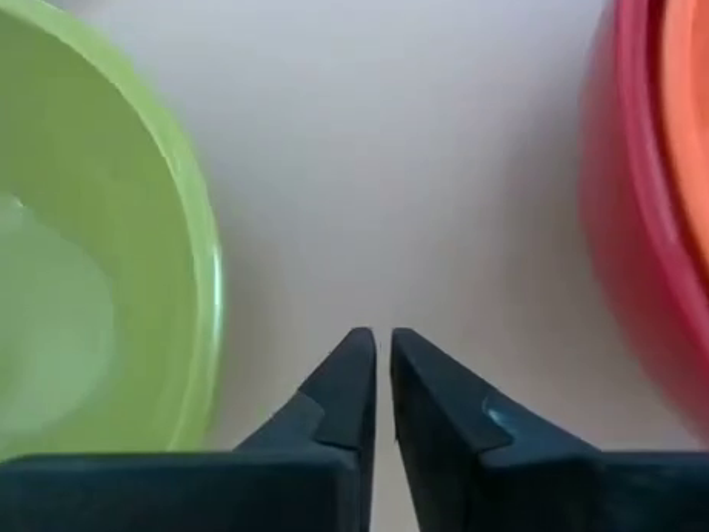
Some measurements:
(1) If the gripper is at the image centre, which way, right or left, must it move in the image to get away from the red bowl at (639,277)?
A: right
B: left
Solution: B
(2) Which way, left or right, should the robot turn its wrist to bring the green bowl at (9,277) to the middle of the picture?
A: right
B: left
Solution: B
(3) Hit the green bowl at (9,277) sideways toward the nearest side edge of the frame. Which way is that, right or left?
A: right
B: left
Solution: B
